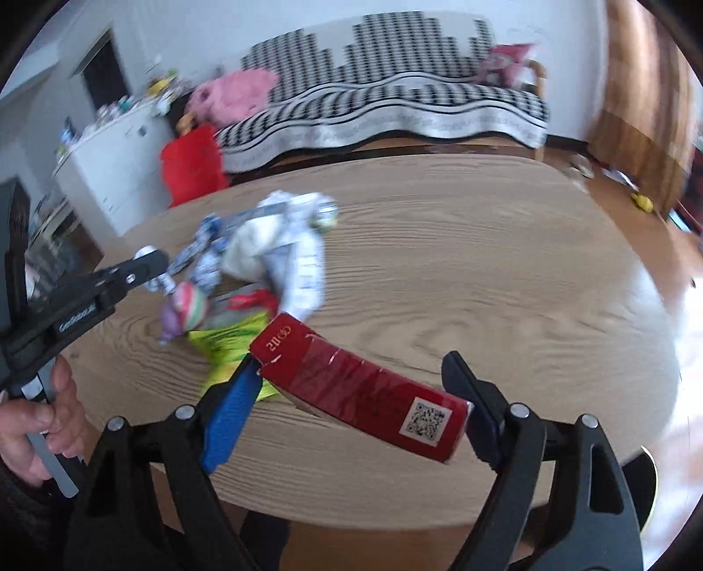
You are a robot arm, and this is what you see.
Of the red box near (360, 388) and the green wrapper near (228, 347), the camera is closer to the red box.
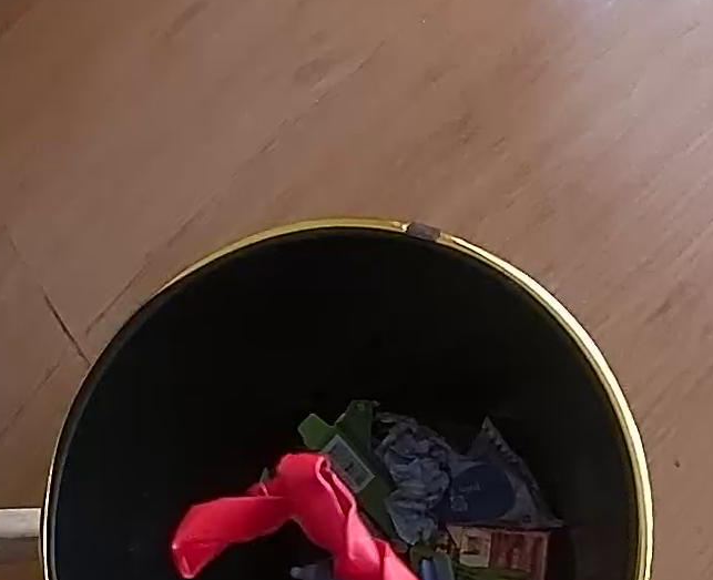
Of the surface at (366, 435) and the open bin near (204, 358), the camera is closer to the open bin near (204, 358).
